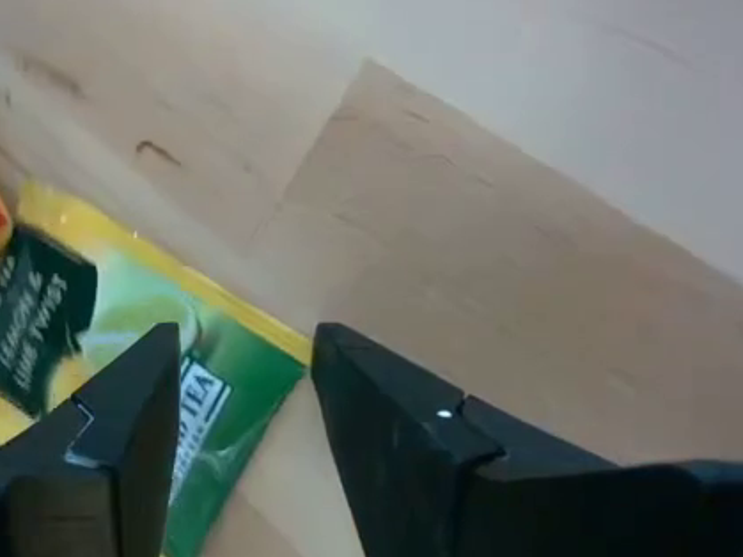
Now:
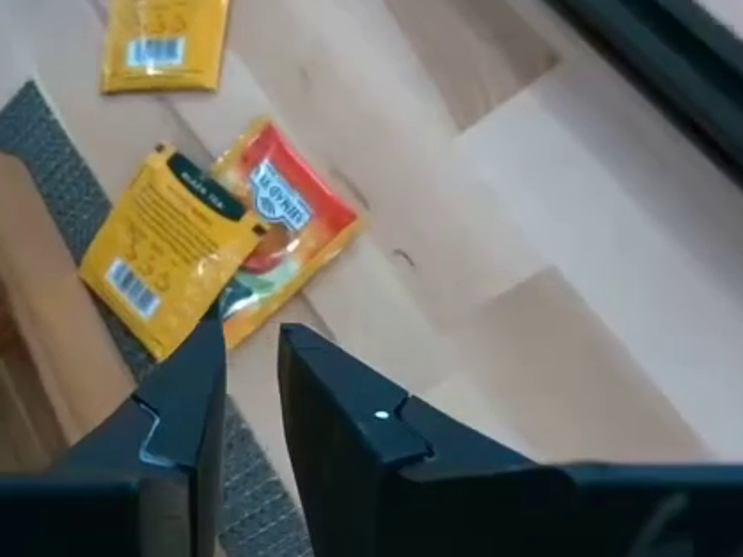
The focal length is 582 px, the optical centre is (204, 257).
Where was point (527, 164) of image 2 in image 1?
out of view
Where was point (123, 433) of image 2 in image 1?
on the gripper
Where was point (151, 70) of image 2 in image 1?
out of view
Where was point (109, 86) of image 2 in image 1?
out of view
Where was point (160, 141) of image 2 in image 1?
out of view
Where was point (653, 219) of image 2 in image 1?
out of view
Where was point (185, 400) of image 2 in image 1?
on the gripper
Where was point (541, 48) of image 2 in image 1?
out of view
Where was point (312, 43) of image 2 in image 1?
out of view
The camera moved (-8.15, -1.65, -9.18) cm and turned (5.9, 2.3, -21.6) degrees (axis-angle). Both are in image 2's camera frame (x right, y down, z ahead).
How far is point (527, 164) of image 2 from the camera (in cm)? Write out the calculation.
Same point in image 1: out of view, so can't triangulate
Depth by eye ≈ 19.7 cm
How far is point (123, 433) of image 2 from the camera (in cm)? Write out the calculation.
Same point in image 1: it moves with the camera, so can't triangulate
Depth by eye ≈ 6.5 cm
